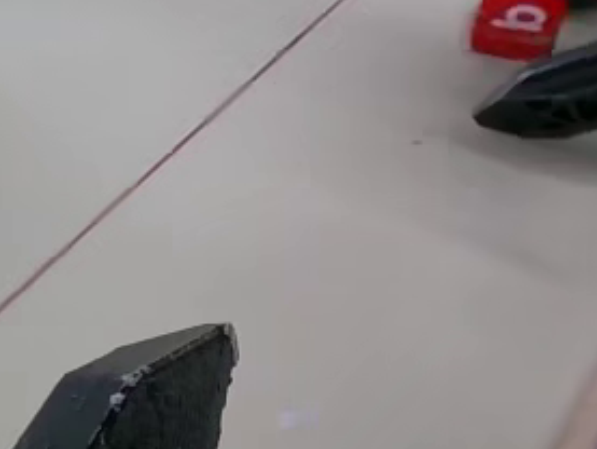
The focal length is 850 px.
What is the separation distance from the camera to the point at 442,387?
215 millimetres

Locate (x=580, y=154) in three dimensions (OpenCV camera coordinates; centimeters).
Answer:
(8.8, -2.2, 26.0)

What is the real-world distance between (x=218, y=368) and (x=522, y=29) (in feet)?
0.767

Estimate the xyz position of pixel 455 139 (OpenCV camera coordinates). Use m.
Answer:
(0.051, -0.027, 0.274)

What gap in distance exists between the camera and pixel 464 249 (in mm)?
243

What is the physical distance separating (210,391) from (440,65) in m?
0.226

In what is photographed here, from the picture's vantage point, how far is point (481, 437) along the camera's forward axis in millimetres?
203

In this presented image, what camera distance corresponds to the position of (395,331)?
22.9 cm

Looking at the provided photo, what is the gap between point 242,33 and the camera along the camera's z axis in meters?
0.332

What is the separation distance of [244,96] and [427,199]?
8.3 cm

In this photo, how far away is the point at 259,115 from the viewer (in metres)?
0.299

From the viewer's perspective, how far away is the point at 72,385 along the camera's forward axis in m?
0.079

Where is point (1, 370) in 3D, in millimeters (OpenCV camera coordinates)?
(-80, 40, 246)

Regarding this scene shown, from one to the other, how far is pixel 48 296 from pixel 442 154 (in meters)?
0.126

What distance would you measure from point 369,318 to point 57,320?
3.53 inches

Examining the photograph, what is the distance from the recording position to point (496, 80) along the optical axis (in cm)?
29.0

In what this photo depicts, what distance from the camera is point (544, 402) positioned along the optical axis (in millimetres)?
206
